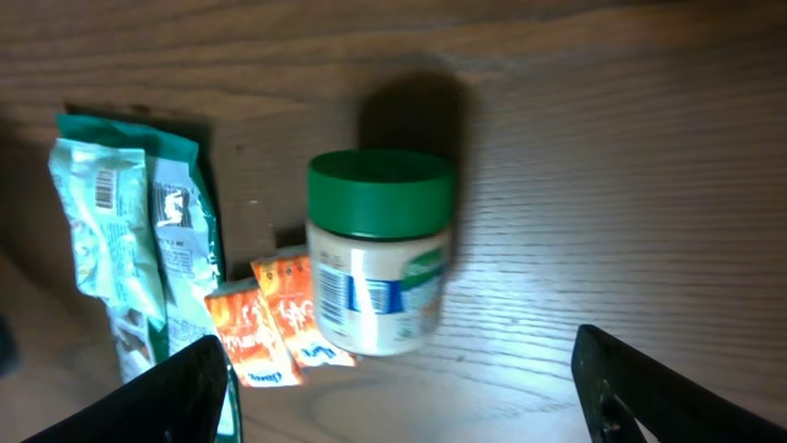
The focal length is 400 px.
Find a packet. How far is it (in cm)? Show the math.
Position in the image: (283, 272)
Edges: (276, 254), (324, 363)
Size in pixels = sqrt((324 - 276)^2 + (363 - 254)^2) = 119 px
True size: about 7.2 cm
Distance from the camera = focal length * true size / size in pixels = 400 * 7.2 / 119 = 24.2 cm
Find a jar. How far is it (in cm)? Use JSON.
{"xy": [381, 191], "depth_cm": 15.4}
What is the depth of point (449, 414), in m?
0.26
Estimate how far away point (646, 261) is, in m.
0.18
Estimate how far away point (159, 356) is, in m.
0.33
